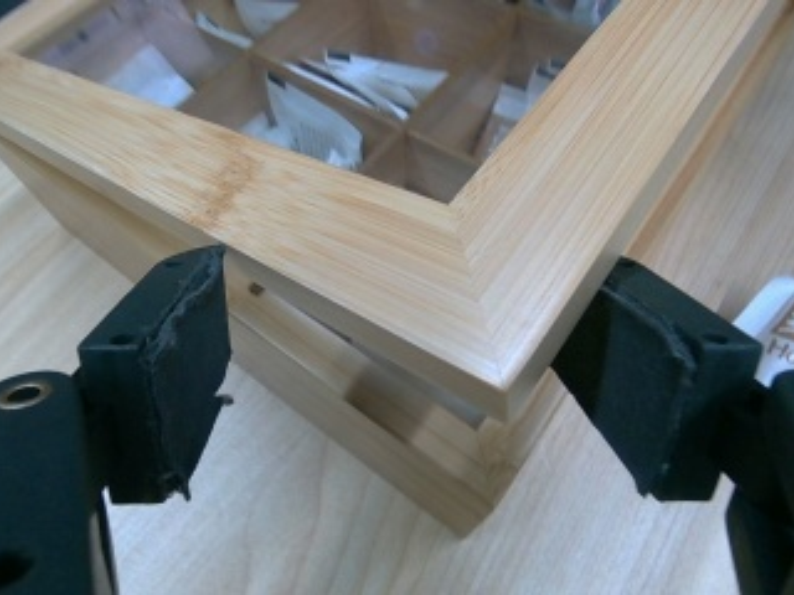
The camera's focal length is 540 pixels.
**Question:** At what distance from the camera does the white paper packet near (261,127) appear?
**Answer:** Estimated at 0.209 meters.

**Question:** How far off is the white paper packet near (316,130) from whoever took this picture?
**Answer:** Somewhere near 0.188 meters.

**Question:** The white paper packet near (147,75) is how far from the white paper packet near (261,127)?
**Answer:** Around 0.062 meters, point to point.

